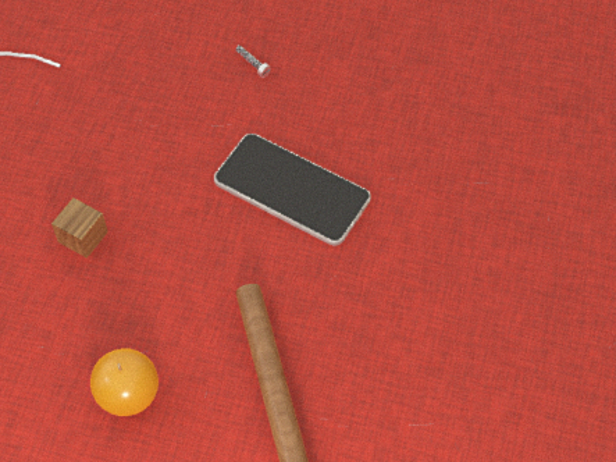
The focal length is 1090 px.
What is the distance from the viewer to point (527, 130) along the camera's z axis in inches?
46.38

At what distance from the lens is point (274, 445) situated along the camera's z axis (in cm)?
98.7

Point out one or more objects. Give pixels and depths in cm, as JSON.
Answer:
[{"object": "phone", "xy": [292, 188], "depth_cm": 112.5}, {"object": "cube", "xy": [79, 227], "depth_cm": 106.5}]

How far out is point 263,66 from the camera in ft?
3.94

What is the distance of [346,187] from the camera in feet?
3.70

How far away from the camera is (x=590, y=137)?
1174 millimetres

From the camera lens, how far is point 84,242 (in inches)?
42.00

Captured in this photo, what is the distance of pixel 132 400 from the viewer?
3.158 ft

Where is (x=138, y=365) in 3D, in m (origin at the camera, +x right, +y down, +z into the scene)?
(-0.151, 0.120, 0.970)

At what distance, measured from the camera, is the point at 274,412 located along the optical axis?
38.53 inches

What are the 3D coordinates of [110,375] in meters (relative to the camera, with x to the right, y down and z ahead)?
(-0.175, 0.127, 0.962)
